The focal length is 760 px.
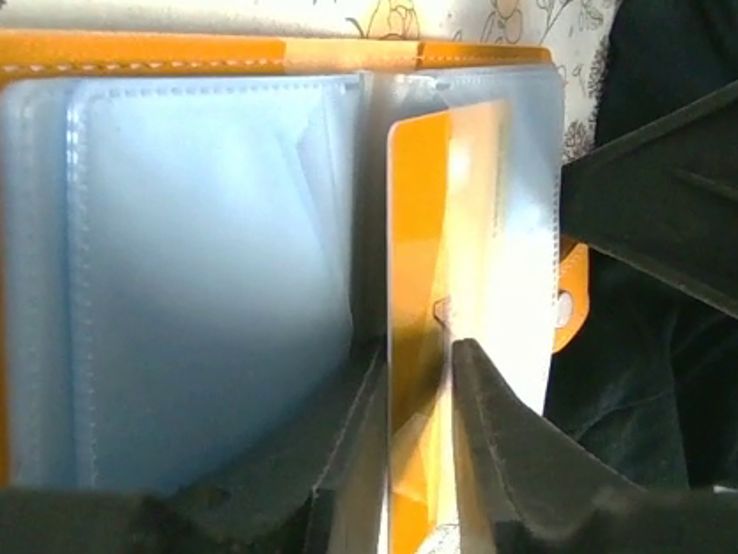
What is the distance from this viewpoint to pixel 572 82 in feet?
0.67

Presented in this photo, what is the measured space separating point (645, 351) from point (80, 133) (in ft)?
0.62

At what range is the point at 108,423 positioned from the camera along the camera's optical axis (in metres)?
0.08

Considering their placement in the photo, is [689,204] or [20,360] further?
[689,204]

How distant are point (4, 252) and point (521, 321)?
12.7 centimetres

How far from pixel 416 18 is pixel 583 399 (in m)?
0.12

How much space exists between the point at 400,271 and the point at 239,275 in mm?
36

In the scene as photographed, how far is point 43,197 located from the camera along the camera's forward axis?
0.07m

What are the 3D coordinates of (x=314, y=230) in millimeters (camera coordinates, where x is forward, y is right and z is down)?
(111, -8, -7)

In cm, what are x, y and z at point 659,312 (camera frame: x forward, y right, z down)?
(23.1, 9.1, 1.1)

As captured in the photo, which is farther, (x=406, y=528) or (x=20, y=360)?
(x=406, y=528)

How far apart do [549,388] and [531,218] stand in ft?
0.21

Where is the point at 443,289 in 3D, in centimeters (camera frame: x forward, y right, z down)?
(14.2, 1.4, 0.2)

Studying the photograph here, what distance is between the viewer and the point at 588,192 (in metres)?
0.18

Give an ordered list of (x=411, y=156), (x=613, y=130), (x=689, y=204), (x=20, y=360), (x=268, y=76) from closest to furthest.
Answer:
(x=20, y=360) → (x=268, y=76) → (x=411, y=156) → (x=689, y=204) → (x=613, y=130)

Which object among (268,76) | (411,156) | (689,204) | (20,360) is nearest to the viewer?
(20,360)

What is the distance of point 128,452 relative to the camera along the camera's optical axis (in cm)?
8.6

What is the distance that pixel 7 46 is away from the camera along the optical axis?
7.3 cm

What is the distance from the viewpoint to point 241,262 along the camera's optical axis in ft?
0.32

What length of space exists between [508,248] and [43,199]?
112 mm

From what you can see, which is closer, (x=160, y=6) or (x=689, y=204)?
(x=160, y=6)

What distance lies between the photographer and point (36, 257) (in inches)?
2.85

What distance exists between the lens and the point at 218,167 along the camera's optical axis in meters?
0.09
